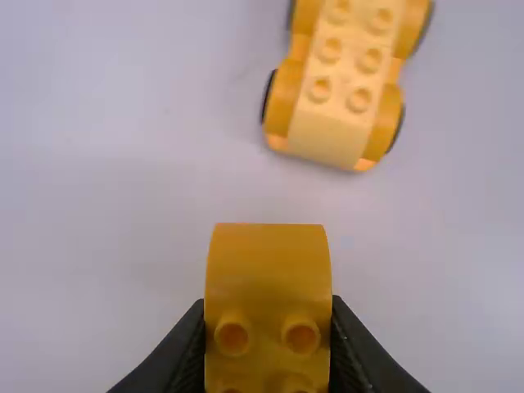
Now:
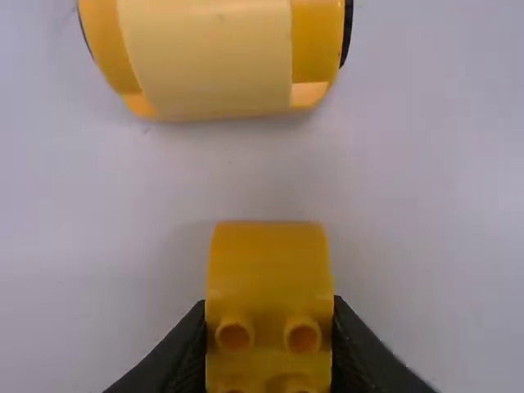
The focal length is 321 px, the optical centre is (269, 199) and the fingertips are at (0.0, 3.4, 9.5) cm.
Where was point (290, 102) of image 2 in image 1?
[354, 166]
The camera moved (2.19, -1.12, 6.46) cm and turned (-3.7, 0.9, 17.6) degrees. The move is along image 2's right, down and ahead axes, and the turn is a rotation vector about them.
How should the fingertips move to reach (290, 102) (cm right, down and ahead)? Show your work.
In image 1: (354, 166)
Lens distortion: small
With the camera's turn undone = (354, 166) rotated by (3.7, -0.9, -17.6) degrees = (332, 122)
Shift in x = 332 - 290 = 42 px
Pixels from centre = 332 - 269 = 63 px
Depth = (focal length * move right - pixels from centre * move ahead) / shift = (321 * 2.19 - 63 * 6.46) / 42 = (702.99 - 406.98) / 42 = 296.01 / 42 = 7.0 cm
Right of the camera = (x - centre x) * depth / focal length = (290 - 269) * 7.0 / 321 = 0.5 cm
Down from the camera = (y - centre y) * depth / focal length = (102 - 199) * 7.0 / 321 = -2.1 cm
From the fingertips = (right, down, depth) - fingertips = (0.5, -2.1, 7.0) - (0.0, 3.4, 9.5) = (0.5, -5.5, -2.5) cm
Between the fingers? no
